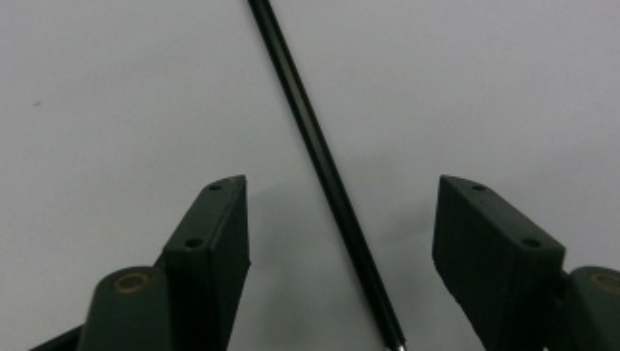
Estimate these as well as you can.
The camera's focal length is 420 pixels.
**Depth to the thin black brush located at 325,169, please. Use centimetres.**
I'd estimate 12.4 centimetres.

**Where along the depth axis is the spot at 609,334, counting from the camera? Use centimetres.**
Depth: 5.5 centimetres.

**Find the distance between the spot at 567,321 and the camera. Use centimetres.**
6.4 centimetres from the camera.

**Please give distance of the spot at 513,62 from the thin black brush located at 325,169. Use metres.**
approx 0.066 metres

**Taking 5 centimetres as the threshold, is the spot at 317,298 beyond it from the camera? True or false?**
True.

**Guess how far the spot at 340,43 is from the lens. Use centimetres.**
Approximately 12.7 centimetres.

